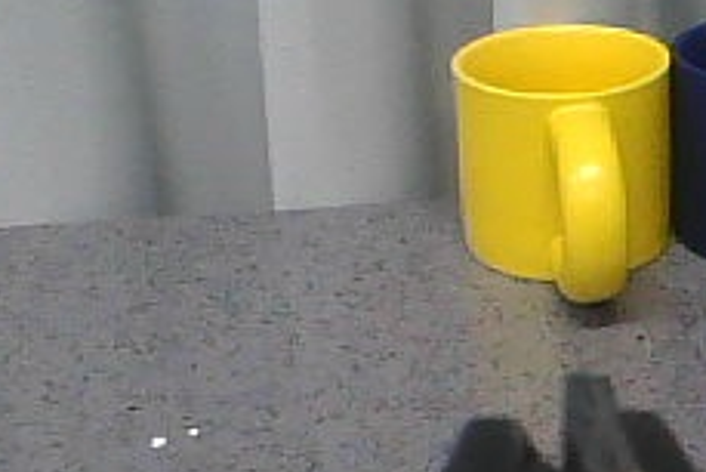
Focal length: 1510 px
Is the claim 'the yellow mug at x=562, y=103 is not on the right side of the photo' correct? no
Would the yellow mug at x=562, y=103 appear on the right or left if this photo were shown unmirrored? right
